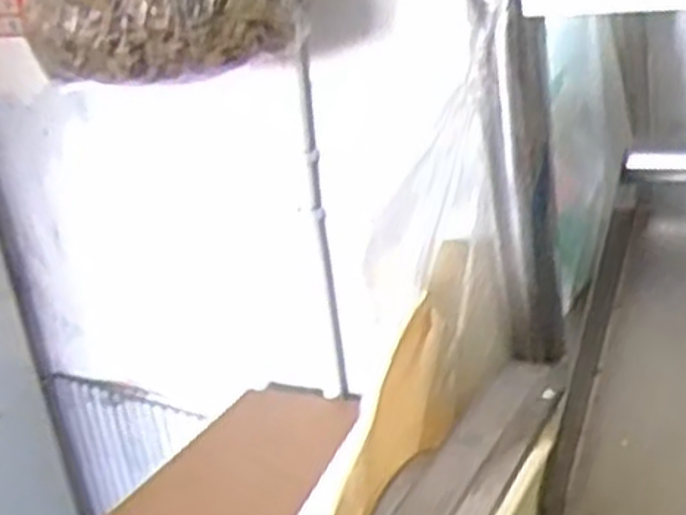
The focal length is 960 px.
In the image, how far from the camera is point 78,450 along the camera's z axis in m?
1.356

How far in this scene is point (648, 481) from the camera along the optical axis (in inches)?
18.08

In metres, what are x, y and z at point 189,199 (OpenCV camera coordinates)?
(-0.195, -0.074, 1.227)

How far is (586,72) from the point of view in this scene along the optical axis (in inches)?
26.93

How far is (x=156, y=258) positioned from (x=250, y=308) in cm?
16.0

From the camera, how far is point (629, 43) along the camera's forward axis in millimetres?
719

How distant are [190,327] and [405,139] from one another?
0.536m

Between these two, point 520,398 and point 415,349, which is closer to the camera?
point 520,398

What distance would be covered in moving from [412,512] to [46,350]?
0.973 meters

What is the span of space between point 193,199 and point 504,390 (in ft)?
2.591

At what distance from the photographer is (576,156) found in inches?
26.84

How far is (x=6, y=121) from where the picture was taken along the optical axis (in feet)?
3.877

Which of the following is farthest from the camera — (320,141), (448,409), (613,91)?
(320,141)

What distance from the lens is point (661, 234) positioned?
541 millimetres

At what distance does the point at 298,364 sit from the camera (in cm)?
141.8

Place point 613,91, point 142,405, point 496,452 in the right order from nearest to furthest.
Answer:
1. point 496,452
2. point 613,91
3. point 142,405

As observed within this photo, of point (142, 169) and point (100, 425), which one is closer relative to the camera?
point (142, 169)

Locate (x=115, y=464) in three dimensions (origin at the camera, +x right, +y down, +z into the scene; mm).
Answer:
(-310, 282, 1336)

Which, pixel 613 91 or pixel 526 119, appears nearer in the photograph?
pixel 526 119

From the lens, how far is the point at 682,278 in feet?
1.712

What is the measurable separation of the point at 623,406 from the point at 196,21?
46.5cm

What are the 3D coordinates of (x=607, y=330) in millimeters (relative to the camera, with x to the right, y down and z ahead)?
(143, 39, 517)

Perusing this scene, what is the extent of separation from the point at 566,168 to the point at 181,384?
840 mm
